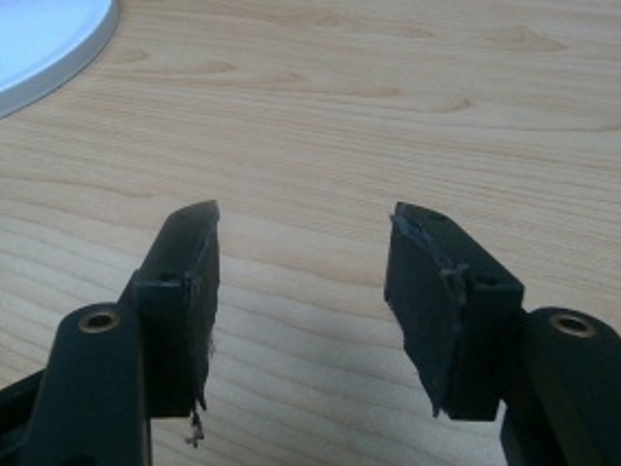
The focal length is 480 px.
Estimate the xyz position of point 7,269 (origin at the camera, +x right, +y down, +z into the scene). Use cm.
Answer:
(-10.8, 1.3, 16.1)

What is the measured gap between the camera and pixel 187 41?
25.7cm

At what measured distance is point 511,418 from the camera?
7.7cm

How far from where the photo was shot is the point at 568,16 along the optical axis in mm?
285

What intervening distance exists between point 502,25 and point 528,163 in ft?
0.364

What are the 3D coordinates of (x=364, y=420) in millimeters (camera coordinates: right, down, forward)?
(15, 53, 140)

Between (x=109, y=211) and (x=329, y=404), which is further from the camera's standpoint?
(x=109, y=211)

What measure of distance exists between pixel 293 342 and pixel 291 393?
0.016 metres

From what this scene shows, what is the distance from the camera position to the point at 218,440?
133 millimetres

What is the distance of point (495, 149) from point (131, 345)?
0.187 m

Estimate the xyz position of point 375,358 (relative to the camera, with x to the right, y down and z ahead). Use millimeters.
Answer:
(19, 38, 151)

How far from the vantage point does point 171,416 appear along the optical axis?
7.9cm

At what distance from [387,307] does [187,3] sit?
0.228 meters

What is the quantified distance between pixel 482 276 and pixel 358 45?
0.210m

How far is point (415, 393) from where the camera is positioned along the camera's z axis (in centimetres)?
14.5

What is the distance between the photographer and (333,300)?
16.3cm

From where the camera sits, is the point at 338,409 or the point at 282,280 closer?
the point at 338,409

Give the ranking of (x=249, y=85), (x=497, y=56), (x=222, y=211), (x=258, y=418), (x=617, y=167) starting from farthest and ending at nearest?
(x=497, y=56), (x=249, y=85), (x=617, y=167), (x=222, y=211), (x=258, y=418)

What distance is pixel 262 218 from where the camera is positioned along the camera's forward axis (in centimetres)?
18.2

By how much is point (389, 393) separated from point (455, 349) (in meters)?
0.071

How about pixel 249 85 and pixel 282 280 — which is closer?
pixel 282 280

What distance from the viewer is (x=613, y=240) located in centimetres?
18.5

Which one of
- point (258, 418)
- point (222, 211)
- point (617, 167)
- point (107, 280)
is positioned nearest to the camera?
point (258, 418)
